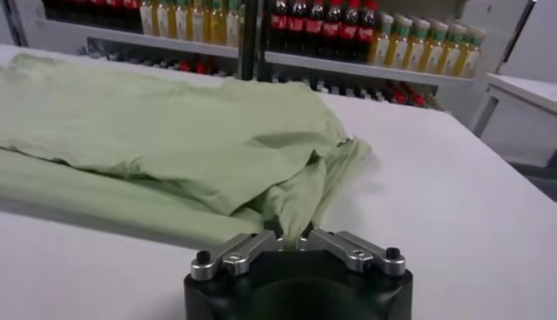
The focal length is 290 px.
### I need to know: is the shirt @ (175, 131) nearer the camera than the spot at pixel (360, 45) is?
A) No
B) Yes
B

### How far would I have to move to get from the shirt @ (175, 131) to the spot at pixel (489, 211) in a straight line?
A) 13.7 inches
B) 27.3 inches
A

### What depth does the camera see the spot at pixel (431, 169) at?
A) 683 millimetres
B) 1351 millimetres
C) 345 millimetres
C

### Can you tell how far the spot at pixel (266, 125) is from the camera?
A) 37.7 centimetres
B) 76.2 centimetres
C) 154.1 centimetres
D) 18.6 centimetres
A

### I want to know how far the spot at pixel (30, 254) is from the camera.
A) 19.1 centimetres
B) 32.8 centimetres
A

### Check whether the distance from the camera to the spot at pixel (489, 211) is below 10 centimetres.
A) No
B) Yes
A

